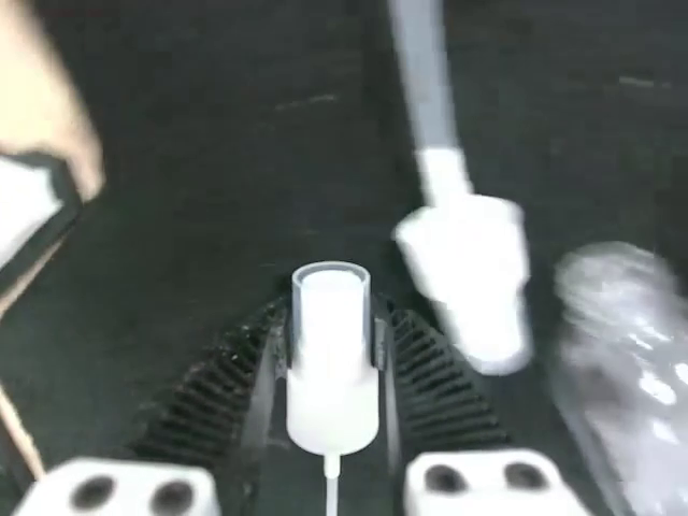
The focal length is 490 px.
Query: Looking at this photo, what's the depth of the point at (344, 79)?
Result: Its depth is about 0.109m.
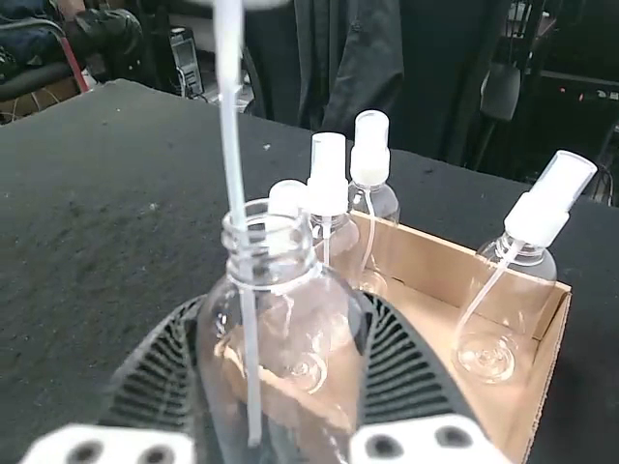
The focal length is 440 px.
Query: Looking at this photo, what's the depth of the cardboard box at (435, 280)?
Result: Its depth is about 0.307m.
